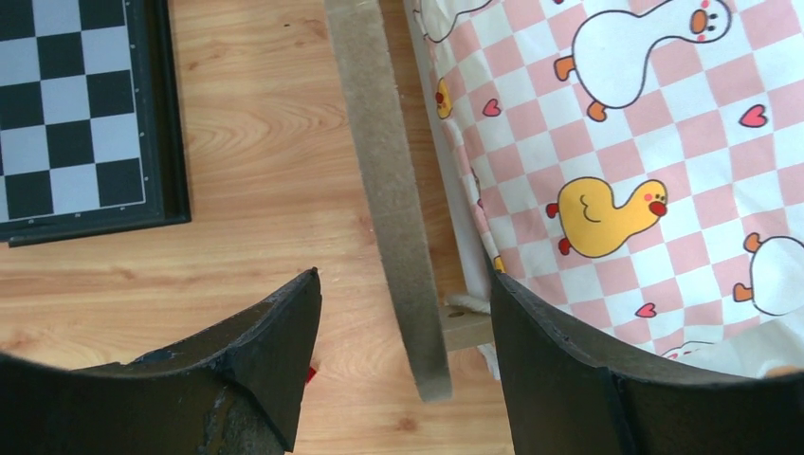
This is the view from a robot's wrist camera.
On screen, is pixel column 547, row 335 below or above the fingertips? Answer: below
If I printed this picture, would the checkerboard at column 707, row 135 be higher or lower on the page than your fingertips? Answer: higher
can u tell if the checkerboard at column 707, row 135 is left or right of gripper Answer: right
